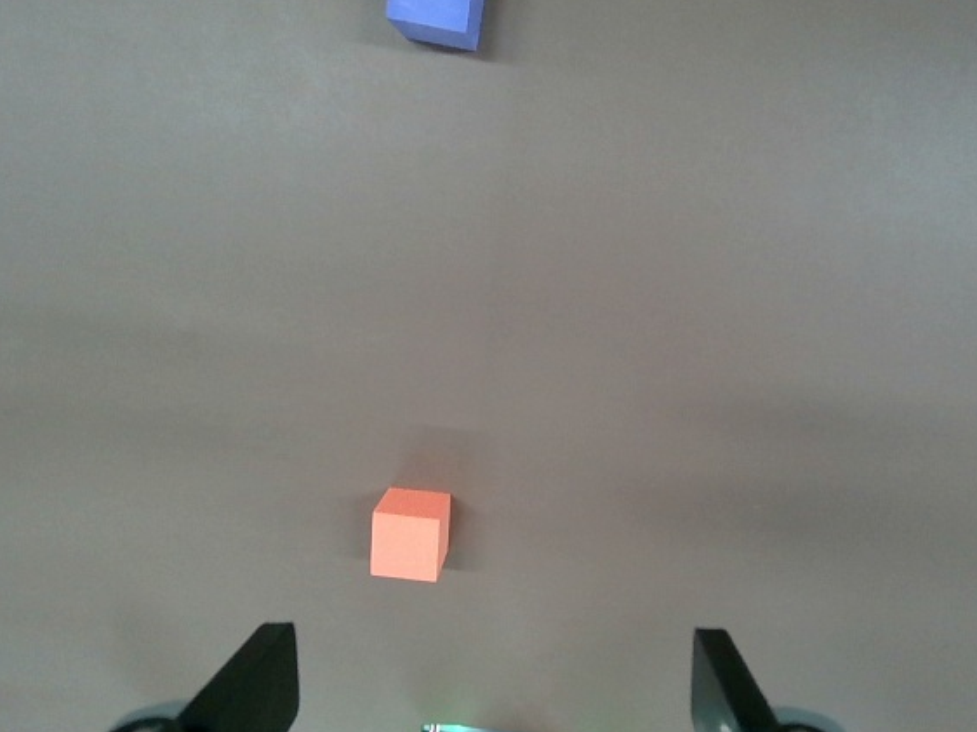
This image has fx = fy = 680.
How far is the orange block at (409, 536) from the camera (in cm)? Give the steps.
Actual size ≈ 7.9 cm
Opposite edges: (405, 577), (414, 491)
Apparent size = √((414 - 405)² + (577 - 491)²) = 86 px
Depth = focal length · actual size / apparent size = 680 · 7.9 / 86 = 62.5 cm
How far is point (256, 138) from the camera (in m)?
0.563
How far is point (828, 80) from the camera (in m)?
0.541
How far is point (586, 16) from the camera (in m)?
0.533
